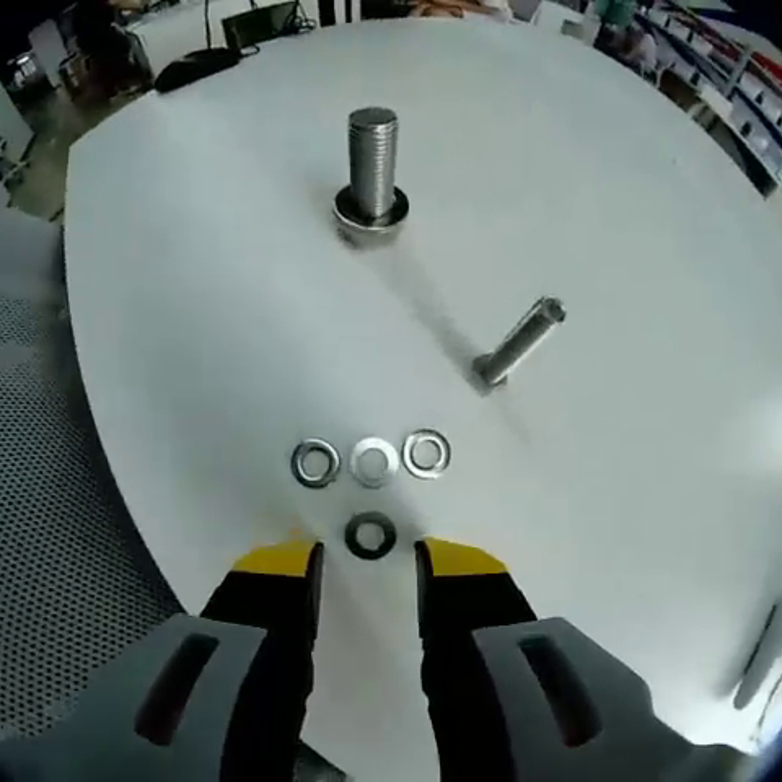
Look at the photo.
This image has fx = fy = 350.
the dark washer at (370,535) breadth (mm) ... 20
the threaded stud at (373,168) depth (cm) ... 12
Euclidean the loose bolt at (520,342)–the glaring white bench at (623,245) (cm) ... 16
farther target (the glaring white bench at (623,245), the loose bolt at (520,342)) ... glaring white bench
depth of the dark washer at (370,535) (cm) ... 13
